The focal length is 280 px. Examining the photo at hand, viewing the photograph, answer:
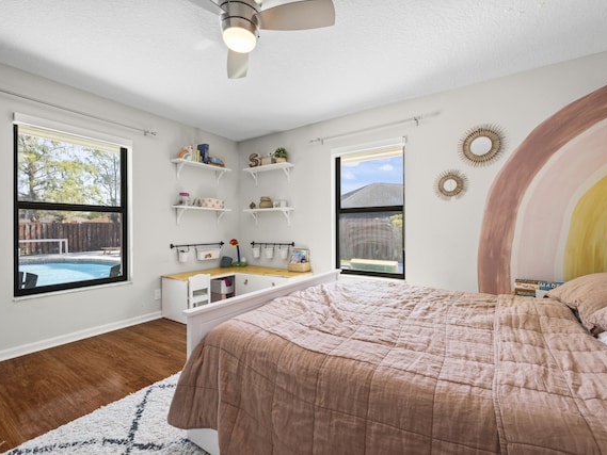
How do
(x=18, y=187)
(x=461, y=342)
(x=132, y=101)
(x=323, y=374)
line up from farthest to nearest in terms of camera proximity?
(x=132, y=101) > (x=18, y=187) > (x=461, y=342) > (x=323, y=374)

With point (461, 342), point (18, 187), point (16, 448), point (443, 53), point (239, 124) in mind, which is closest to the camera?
point (461, 342)

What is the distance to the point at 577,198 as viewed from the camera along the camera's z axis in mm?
2174

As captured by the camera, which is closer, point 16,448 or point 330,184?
point 16,448

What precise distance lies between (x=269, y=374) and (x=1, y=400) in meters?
2.03

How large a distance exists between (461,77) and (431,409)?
2726 mm

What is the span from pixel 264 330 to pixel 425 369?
696 mm

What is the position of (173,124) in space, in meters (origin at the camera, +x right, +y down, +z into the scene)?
(-1.64, -1.30, 3.61)

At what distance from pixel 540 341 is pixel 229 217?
3.87m

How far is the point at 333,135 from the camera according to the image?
11.3ft

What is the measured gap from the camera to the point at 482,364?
3.27 ft

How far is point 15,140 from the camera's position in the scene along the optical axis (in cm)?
253

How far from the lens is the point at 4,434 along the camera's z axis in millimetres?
1598

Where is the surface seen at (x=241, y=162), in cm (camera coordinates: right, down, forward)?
(-96, -102, 443)

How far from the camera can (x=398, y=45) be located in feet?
6.72

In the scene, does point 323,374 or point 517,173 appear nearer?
point 323,374

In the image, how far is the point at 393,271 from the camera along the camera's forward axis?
3196 mm

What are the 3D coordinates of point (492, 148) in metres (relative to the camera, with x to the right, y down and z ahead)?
(1.72, -0.72, 2.51)

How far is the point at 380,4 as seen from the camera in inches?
66.7

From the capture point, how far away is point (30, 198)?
264cm

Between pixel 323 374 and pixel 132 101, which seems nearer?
pixel 323 374

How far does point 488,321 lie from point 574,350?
0.36 metres

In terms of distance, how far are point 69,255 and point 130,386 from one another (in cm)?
165
